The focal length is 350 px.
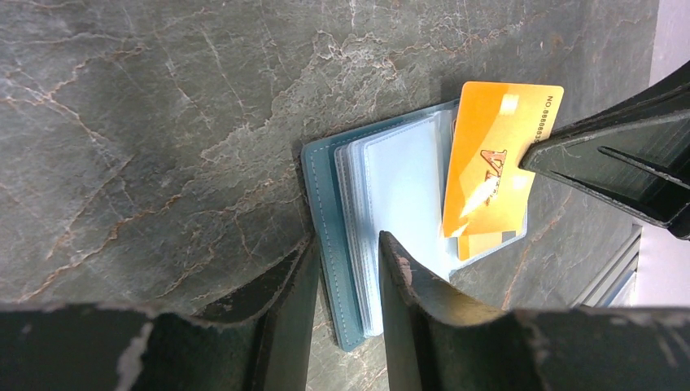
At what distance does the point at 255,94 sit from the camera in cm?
12.6

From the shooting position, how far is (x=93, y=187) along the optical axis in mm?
102

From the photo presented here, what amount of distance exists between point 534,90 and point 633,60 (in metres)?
0.305

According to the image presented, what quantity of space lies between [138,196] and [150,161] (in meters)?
0.011

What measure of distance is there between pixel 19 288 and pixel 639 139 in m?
0.255

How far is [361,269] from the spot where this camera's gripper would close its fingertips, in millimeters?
17

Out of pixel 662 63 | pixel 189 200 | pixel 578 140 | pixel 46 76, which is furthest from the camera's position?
pixel 662 63

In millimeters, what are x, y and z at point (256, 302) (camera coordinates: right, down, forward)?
(-21, 23, 77)

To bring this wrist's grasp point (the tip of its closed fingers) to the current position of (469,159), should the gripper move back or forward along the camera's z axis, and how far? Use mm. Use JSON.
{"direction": "forward", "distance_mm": 35}

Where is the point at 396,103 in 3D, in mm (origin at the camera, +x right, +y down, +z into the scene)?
(22, -45, 170)

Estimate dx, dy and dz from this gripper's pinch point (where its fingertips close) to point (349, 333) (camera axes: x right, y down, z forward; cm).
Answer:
(0.1, 4.6, 1.7)

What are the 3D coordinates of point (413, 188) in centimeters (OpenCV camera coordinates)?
(3.0, -0.4, 17.0)

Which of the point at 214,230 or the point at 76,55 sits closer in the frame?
the point at 76,55

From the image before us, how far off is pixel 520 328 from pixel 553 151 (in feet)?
0.591

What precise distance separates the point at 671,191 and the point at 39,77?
267 mm

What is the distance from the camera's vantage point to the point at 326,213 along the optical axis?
0.486ft

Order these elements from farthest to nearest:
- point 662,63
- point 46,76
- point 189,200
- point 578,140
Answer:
point 662,63, point 578,140, point 189,200, point 46,76

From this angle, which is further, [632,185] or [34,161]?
[632,185]

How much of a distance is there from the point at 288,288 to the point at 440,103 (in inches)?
5.54

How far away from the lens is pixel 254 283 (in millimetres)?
91

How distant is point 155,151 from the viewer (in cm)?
11.0

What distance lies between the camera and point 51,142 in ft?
0.309

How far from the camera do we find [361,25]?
150 millimetres

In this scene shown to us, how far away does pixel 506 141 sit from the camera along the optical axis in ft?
0.605

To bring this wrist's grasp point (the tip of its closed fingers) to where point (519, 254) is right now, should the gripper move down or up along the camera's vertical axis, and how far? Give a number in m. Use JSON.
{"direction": "down", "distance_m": 0.028}

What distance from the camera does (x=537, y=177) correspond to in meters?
0.275

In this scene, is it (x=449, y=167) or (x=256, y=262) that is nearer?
(x=256, y=262)
